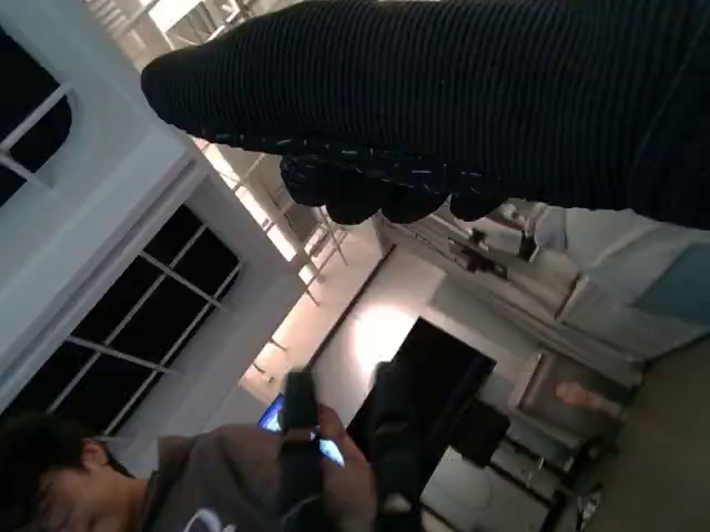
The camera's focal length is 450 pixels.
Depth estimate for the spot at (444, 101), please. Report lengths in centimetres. around 6.3 centimetres
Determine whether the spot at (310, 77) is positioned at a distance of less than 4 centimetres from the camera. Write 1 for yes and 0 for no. 0
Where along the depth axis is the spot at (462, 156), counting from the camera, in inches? around 2.6 inches
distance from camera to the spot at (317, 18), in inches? around 2.7 inches
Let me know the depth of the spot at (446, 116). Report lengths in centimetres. around 6.3 centimetres
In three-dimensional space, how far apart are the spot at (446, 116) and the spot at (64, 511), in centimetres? around 60.7 centimetres
